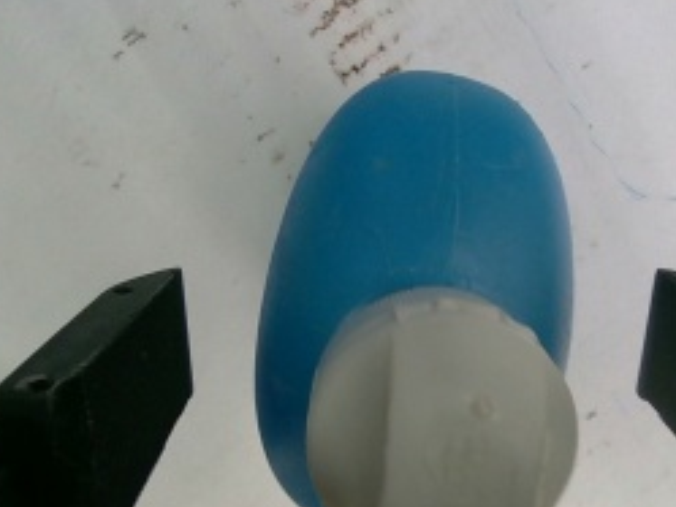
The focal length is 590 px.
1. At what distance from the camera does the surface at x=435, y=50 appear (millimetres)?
Close to 245 millimetres.
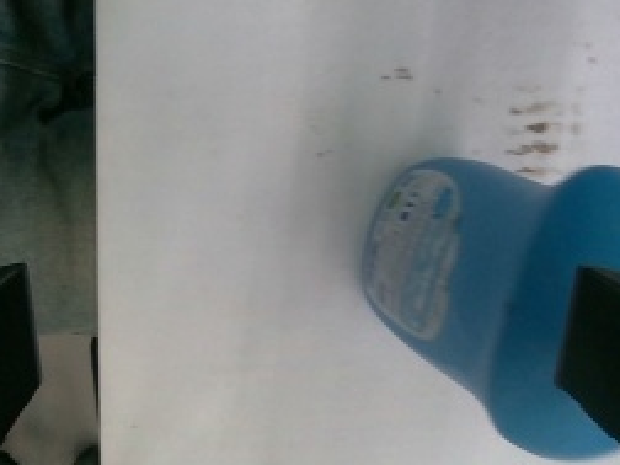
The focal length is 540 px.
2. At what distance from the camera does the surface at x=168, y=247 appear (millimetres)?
Close to 290 millimetres.
